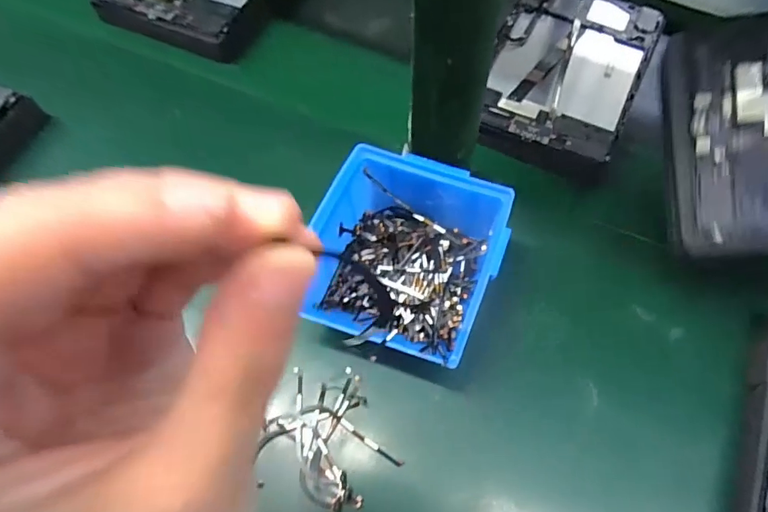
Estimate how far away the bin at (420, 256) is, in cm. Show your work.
Endpoints: (310, 219), (497, 276)
True size: about 14.1 cm
Size in the image = sqrt((497 - 310)^2 + (276 - 219)^2) = 195 px
Focal length: about 460 px
Distance = focal length * true size / size in the image = 460 * 14.1 / 195 = 33.3 cm
